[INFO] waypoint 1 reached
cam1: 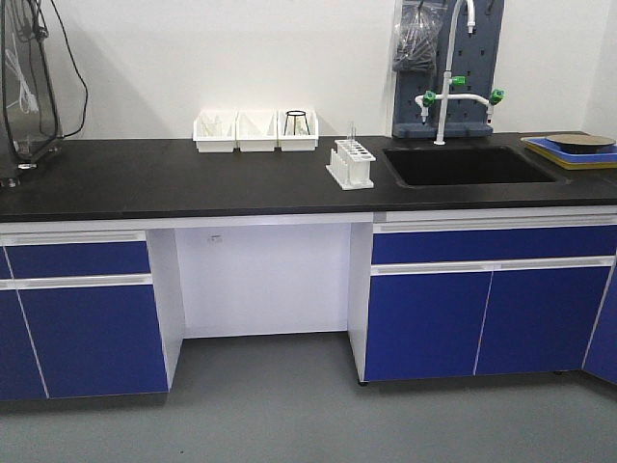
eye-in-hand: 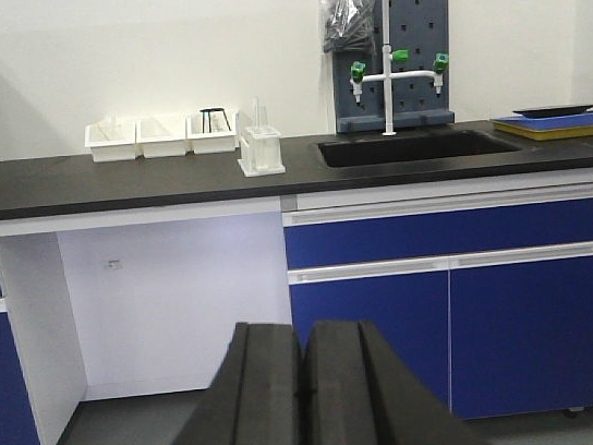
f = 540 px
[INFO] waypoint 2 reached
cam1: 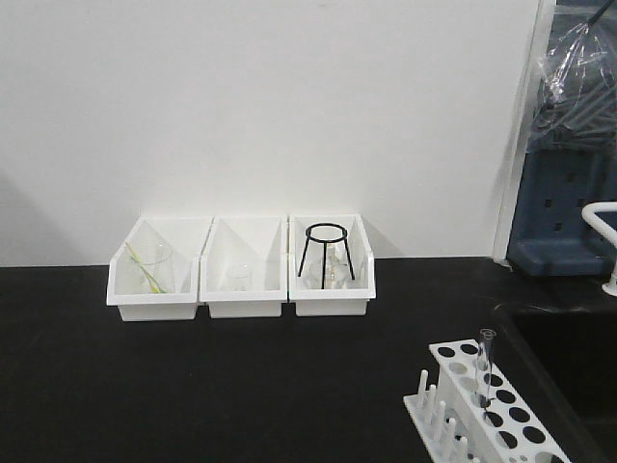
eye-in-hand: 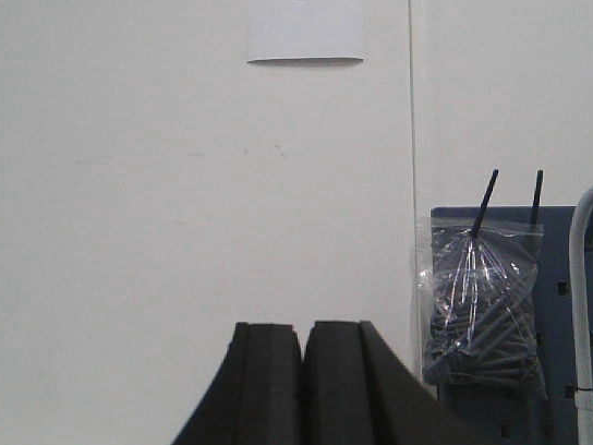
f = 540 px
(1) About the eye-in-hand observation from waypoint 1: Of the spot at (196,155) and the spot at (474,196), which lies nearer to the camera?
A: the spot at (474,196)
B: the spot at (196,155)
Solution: A
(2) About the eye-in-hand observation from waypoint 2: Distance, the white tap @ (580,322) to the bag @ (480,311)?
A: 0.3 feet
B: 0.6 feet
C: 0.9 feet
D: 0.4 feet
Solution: D
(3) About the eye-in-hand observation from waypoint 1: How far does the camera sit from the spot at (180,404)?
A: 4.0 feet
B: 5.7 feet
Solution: B
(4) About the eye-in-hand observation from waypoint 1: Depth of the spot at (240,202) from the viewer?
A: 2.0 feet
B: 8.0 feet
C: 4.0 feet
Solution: C
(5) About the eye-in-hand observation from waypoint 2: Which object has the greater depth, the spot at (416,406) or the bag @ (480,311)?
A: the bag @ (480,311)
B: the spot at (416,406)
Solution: A
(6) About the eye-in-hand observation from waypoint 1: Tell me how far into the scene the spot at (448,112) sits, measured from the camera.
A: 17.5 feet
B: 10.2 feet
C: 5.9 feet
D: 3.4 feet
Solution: C
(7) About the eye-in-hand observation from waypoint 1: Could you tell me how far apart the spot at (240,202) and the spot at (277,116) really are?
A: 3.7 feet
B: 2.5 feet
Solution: B
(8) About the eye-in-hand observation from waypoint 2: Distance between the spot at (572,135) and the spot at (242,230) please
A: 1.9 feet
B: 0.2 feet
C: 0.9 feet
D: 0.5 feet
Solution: A
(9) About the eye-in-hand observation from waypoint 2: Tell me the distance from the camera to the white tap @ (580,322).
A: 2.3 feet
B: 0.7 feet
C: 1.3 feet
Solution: A
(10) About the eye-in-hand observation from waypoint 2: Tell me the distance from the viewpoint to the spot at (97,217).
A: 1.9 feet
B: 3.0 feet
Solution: B
